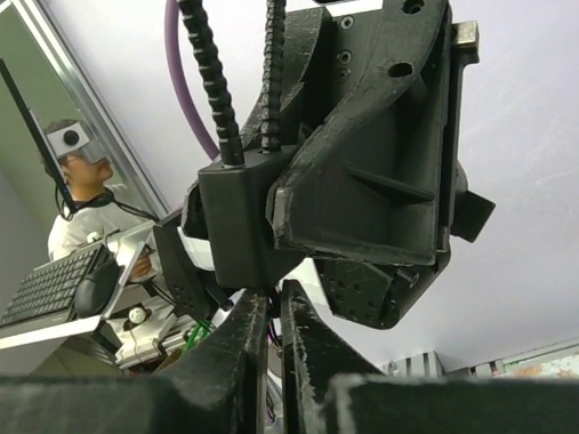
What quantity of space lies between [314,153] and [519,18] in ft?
1.977

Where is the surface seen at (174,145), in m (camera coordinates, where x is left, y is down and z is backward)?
(0.179, -0.110, -0.763)

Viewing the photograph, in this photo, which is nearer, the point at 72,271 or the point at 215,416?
the point at 215,416

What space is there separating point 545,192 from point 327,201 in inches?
25.54

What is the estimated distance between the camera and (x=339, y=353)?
0.088m

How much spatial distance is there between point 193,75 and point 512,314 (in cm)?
59.8

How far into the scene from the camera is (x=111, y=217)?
0.822 metres

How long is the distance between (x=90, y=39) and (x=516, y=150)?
0.628 metres

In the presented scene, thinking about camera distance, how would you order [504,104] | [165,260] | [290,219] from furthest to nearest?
[504,104]
[165,260]
[290,219]

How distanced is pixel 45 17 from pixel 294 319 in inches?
30.31

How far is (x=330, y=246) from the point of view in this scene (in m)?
0.134

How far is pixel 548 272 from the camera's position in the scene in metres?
0.724

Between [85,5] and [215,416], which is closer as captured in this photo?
[215,416]

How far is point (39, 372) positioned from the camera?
238.7cm

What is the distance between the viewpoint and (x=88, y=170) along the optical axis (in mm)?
768

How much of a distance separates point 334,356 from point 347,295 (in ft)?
0.740

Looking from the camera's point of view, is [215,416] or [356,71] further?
[356,71]

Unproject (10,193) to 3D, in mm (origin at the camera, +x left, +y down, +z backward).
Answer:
(1436, -121, -2498)

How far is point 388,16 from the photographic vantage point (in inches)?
7.24

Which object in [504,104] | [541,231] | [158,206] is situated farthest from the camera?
[158,206]

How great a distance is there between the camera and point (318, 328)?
0.334ft

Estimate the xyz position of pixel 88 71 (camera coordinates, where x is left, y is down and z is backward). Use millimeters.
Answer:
(306, -221, -746)

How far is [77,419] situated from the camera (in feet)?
0.104
